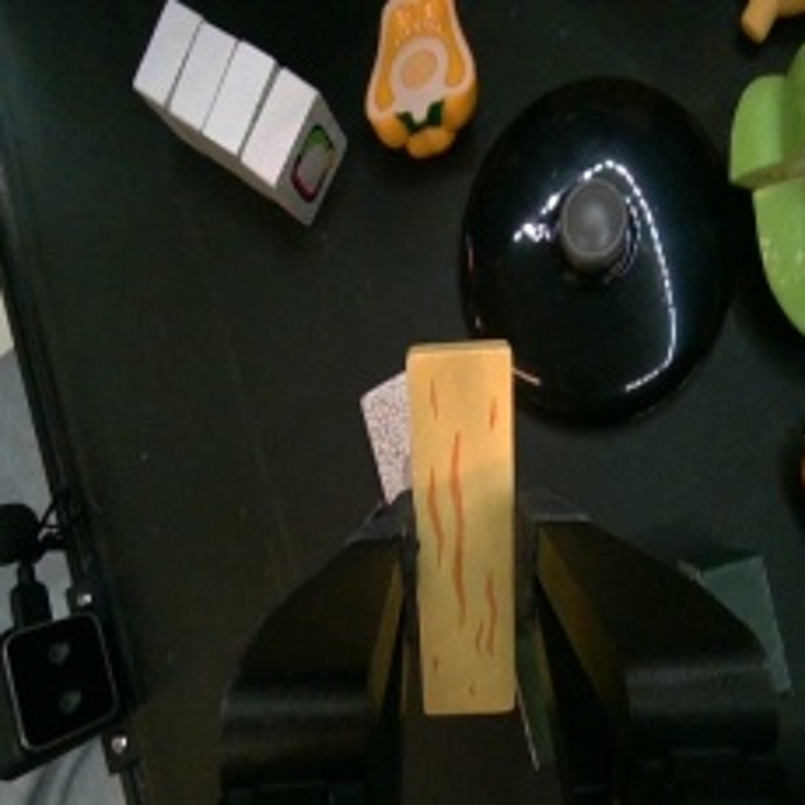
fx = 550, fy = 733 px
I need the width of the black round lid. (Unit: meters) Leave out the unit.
0.113
